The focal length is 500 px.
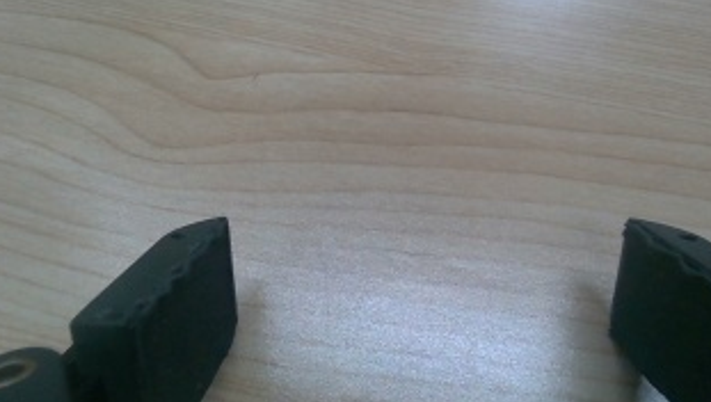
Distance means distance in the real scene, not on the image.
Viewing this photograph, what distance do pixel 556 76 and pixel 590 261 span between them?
0.180 ft

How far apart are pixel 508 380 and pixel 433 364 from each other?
0.050ft

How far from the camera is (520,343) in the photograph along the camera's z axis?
0.327 feet

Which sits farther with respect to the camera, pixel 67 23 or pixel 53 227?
pixel 67 23

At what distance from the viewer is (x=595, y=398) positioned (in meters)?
0.09

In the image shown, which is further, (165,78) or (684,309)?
(165,78)

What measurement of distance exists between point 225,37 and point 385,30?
4.6cm

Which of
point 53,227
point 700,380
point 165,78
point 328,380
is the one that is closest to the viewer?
point 700,380

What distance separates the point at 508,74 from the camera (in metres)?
0.14

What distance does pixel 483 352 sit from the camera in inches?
3.90

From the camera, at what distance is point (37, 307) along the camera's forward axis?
0.11m

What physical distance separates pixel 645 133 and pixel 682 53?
1.30 inches

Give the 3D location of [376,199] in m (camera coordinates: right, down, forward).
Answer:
(0.005, 0.000, 0.118)

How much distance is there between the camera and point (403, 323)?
0.10 m

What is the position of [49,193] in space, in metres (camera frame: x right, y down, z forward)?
(-0.073, -0.002, 0.123)

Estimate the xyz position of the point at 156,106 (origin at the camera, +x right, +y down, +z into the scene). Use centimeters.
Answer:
(-5.3, -2.5, 13.6)

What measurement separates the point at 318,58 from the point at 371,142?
1.30 inches

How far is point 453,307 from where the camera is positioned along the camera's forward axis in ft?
0.34

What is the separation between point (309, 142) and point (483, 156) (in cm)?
4.4

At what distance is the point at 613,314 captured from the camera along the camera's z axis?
98 millimetres

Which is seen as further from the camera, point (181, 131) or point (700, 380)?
point (181, 131)

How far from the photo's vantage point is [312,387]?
0.320 ft

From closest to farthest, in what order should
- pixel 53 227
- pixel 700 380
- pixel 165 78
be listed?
pixel 700 380 → pixel 53 227 → pixel 165 78
